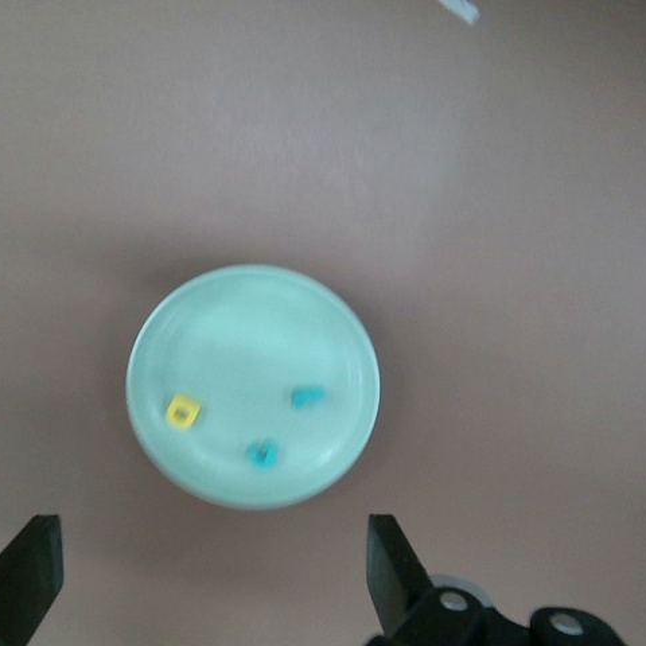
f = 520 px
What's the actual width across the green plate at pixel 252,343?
0.195 m
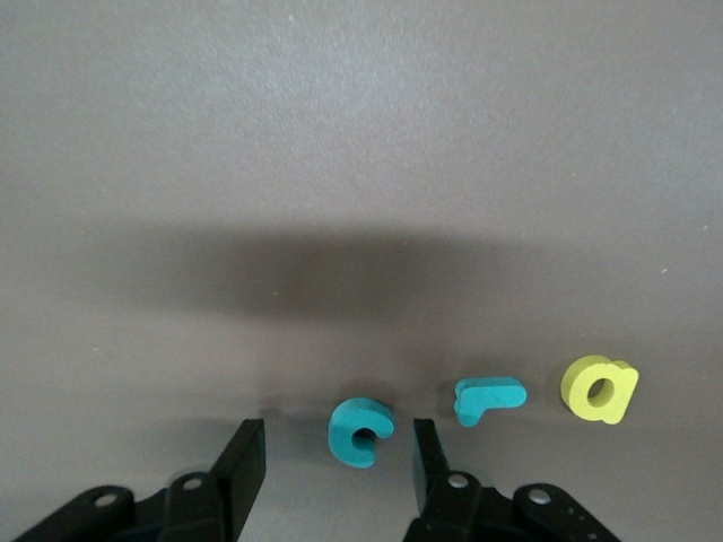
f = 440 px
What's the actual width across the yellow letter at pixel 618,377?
0.027 m
